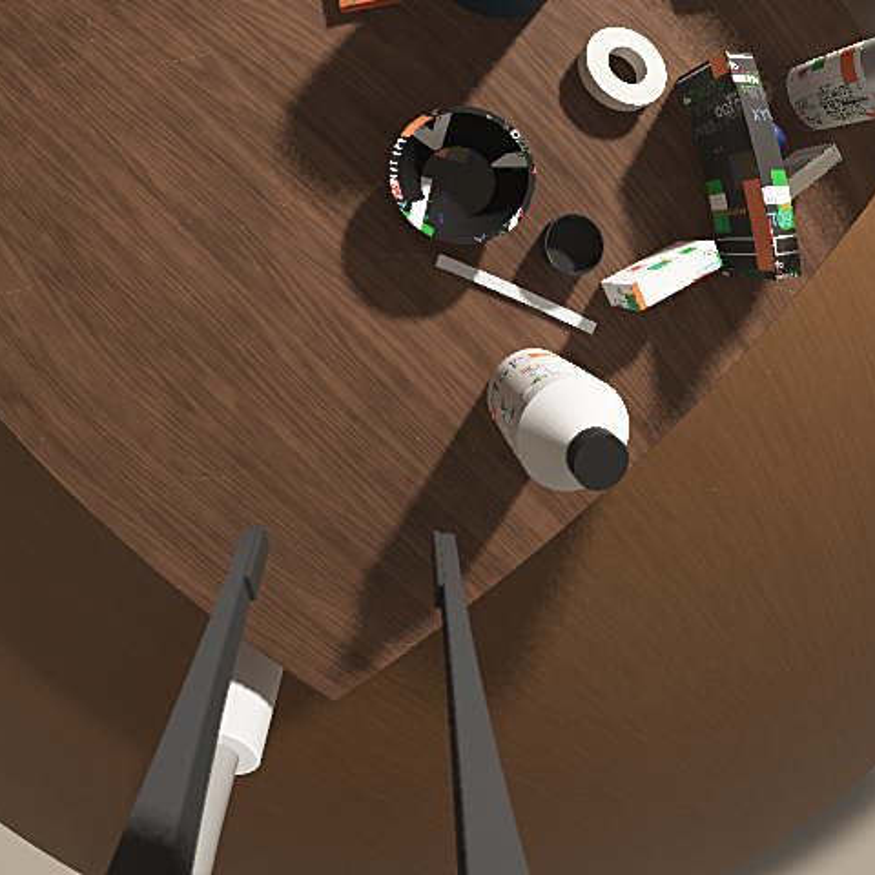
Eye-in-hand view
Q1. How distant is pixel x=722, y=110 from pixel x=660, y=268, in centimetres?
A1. 13.6

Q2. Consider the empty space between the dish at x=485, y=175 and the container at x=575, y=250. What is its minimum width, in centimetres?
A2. 2.4

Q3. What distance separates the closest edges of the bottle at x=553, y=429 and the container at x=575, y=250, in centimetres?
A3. 5.7

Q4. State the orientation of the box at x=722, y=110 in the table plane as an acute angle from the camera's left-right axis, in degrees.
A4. 76

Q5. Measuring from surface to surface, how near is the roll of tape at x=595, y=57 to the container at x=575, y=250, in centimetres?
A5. 9.5

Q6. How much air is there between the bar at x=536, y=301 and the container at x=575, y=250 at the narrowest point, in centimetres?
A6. 2.2

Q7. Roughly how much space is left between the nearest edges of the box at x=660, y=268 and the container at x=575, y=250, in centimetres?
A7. 1.5

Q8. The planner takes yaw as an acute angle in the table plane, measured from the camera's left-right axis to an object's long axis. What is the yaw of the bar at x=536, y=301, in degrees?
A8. 22

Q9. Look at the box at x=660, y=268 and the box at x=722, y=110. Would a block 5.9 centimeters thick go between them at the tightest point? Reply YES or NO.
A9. NO.

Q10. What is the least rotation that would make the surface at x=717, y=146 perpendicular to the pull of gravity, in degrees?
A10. 90

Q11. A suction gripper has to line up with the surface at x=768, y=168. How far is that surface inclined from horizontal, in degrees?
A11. 1

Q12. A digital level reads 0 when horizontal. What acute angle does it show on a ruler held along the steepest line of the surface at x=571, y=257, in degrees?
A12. 0

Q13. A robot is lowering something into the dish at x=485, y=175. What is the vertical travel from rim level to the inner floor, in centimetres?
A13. 3.2

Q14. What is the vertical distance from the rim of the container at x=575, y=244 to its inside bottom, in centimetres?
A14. 1.6

